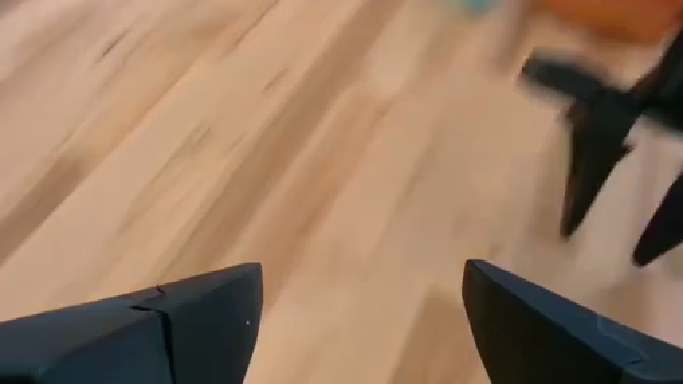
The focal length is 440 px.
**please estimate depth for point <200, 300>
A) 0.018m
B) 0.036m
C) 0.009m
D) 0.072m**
D) 0.072m

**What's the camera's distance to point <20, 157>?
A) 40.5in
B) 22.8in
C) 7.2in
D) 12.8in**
D) 12.8in

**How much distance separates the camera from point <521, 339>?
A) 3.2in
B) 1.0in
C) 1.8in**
A) 3.2in

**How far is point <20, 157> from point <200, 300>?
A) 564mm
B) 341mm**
B) 341mm

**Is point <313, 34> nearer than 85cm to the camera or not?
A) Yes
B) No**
A) Yes

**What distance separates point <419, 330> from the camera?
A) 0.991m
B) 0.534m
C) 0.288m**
C) 0.288m

